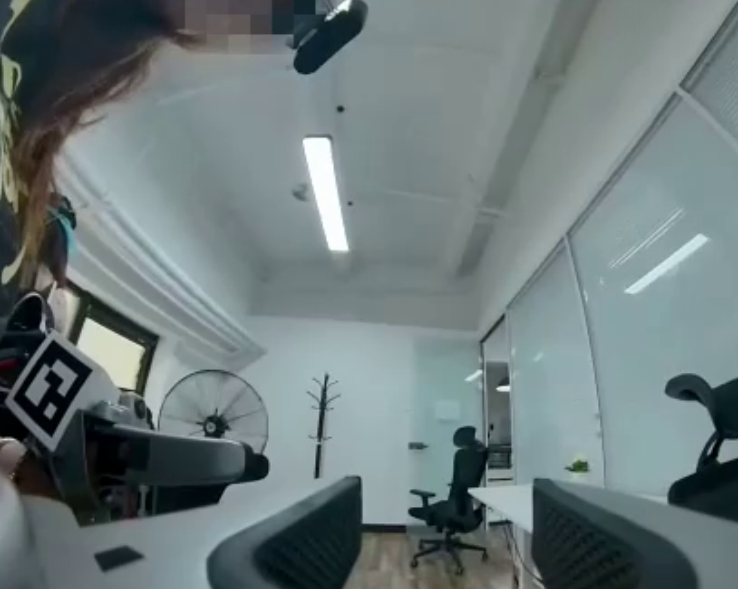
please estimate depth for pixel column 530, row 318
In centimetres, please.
187.5 centimetres.
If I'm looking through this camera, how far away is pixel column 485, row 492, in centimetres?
103.9 centimetres.
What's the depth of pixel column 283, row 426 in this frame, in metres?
2.832 metres.
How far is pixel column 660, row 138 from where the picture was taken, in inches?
27.5 inches.
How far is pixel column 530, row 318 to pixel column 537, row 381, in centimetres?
52.1 centimetres.
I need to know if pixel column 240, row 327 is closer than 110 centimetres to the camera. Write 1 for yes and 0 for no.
0
